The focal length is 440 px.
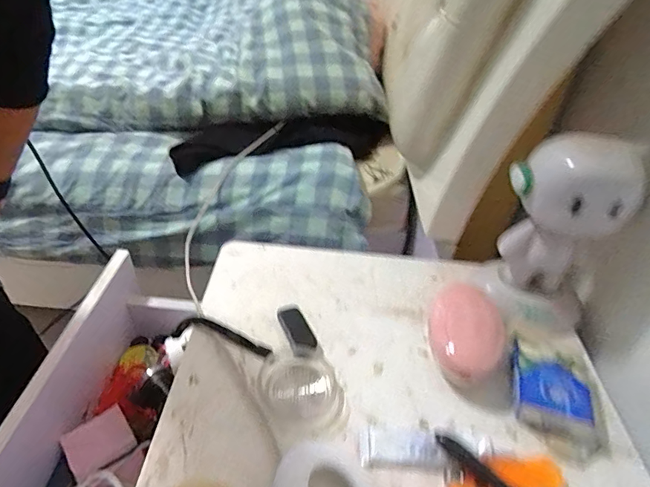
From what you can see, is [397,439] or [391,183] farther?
[391,183]

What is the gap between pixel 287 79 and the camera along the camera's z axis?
72.7 centimetres

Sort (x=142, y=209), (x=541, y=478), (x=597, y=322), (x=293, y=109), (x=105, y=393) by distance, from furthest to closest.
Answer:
(x=293, y=109) > (x=142, y=209) > (x=105, y=393) > (x=597, y=322) > (x=541, y=478)

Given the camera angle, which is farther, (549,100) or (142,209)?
(142,209)

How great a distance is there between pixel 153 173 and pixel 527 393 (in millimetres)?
547

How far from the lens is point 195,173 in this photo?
0.649m

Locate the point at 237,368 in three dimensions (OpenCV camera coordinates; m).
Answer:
(-0.081, 0.114, 0.394)

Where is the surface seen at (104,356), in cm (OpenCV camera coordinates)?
(-29.7, 15.3, 56.0)

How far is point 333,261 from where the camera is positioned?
53.1cm

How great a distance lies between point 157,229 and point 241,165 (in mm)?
160

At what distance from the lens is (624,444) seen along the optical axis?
1.278 ft

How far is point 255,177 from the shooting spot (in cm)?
64.9

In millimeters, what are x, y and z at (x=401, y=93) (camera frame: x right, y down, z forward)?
(108, -217, 652)

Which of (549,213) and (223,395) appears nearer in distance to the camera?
(223,395)

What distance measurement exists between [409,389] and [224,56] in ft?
2.179

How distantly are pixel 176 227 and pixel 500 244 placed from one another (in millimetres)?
430

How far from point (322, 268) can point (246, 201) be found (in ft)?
0.585

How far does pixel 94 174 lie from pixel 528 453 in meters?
0.644

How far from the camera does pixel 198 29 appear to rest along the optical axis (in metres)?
1.213

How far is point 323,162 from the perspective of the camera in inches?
25.98

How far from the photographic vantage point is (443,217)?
694 mm

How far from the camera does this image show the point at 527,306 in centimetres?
46.2

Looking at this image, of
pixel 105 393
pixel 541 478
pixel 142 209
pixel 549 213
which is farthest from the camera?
pixel 142 209
